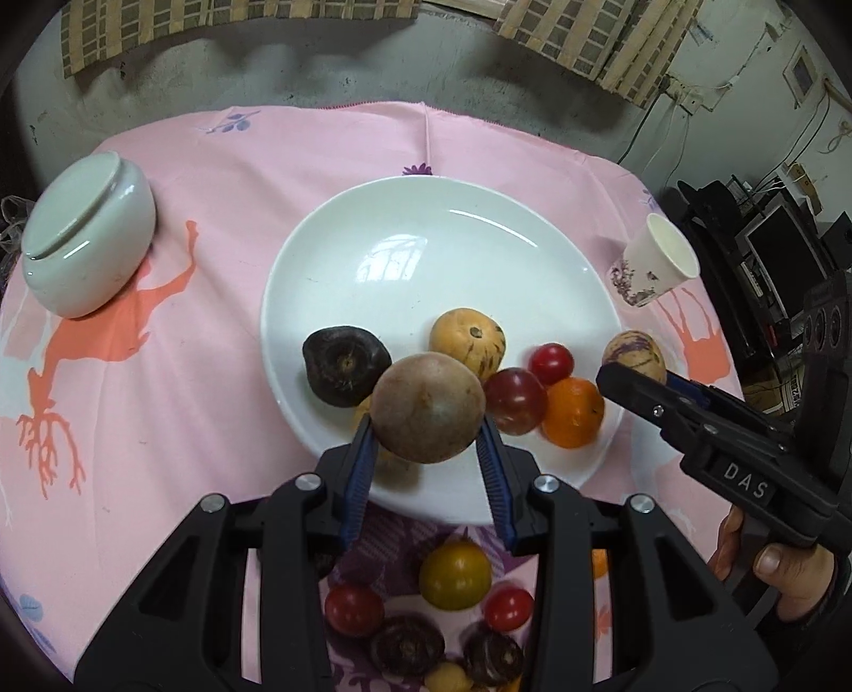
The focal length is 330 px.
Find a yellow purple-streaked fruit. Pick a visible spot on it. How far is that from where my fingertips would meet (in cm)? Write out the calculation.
Where the fingertips would meet: at (425, 424), depth ~ 13.1 cm
Yellow purple-streaked fruit: at (469, 341), depth ~ 18.3 cm
Forward = object depth - fingertip depth = 18.3 - 13.1 = 5.2 cm
Right of the fingertips ~ 2.4 cm
Down from the fingertips ~ -3.3 cm
Straight-line distance = sqrt(forward**2 + right**2 + down**2) = sqrt(5.2**2 + 2.4**2 + (-3.3)**2) = 6.6 cm
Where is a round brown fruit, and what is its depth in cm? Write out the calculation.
Pixel: (427, 408)
Edge pixels: (373, 390), (480, 426)
Span in pixels = sqrt((480 - 373)**2 + (426 - 390)**2) = 113 px
Actual span ~ 3.9 cm
Depth = focal length * actual span / span in pixels = 330 * 3.9 / 113 = 11.4 cm
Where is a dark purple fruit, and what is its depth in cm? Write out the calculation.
Pixel: (345, 365)
Edge pixels: (306, 373), (391, 358)
Span in pixels = sqrt((391 - 306)**2 + (373 - 358)**2) = 86 px
Actual span ~ 4.8 cm
Depth = focal length * actual span / span in pixels = 330 * 4.8 / 86 = 18.4 cm
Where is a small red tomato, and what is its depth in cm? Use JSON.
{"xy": [551, 362], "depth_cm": 20.2}
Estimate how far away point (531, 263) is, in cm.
26.4
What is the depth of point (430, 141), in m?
0.307
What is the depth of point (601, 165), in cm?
40.4
